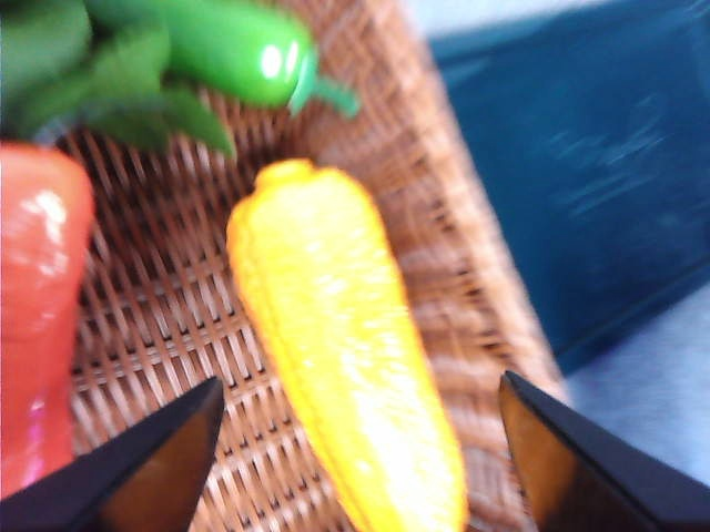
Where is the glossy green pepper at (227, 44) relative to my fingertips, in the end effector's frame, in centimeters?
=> In the end effector's own frame, reaching the glossy green pepper at (227, 44) takes a move of 4.2 cm left, 8.0 cm up and 6.1 cm forward.
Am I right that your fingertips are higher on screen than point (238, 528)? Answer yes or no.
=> Yes.
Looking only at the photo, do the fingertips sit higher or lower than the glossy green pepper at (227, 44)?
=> The fingertips are lower in the photo.
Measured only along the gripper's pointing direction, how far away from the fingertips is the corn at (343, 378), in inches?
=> To be level with the corn at (343, 378), the gripper must still advance 0.8 in.
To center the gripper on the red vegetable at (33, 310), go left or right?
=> The red vegetable at (33, 310) is positioned to the gripper's left.
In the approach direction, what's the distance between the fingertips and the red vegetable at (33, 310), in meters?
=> Only counting the approach direction, the red vegetable at (33, 310) is forward of the fingertip plane by 0.011 m.
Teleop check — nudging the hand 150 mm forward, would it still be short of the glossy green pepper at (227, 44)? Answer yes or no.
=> no
